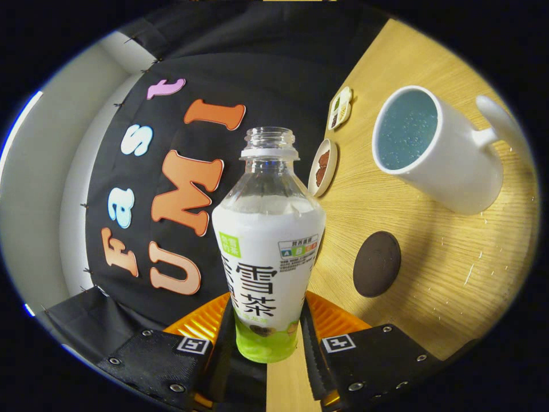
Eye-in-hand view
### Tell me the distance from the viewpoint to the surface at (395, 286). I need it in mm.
153 mm.

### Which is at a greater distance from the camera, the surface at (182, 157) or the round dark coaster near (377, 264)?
The surface at (182, 157).

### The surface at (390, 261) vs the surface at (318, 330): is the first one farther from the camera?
Yep.

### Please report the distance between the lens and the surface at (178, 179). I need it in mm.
702 mm.

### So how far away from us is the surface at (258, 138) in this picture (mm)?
87 mm.

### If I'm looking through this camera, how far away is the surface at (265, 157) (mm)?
86 mm.

